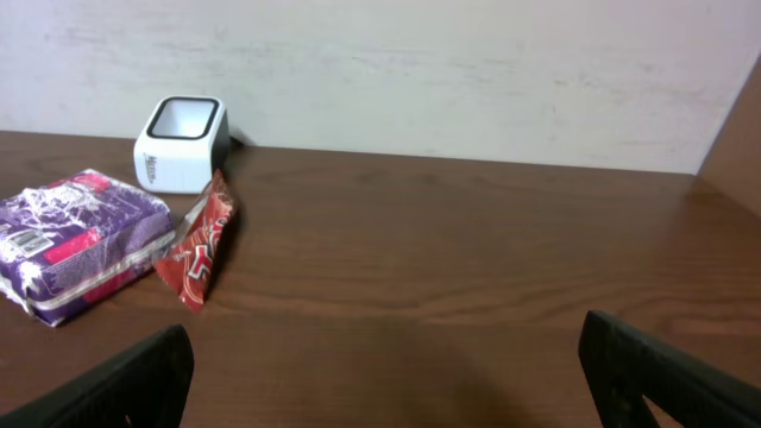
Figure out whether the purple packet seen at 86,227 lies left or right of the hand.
left
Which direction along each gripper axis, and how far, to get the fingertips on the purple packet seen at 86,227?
232 mm to the left / 65 mm down / 197 mm forward
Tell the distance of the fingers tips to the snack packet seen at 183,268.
274 mm
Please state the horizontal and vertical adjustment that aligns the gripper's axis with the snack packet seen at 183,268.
161 mm to the left / 102 mm down
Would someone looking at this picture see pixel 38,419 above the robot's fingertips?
no
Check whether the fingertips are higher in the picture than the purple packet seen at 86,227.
no
